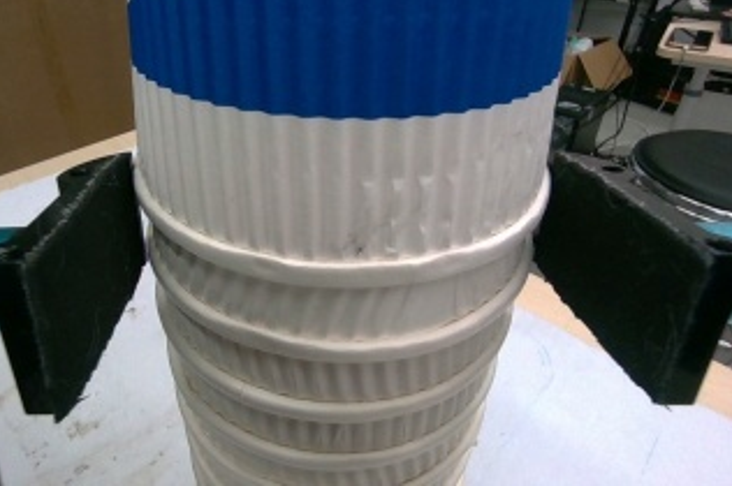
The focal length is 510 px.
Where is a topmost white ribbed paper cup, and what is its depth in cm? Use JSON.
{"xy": [348, 52], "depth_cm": 5.3}
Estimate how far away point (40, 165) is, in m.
0.700
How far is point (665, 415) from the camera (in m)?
0.355
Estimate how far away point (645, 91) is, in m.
2.408
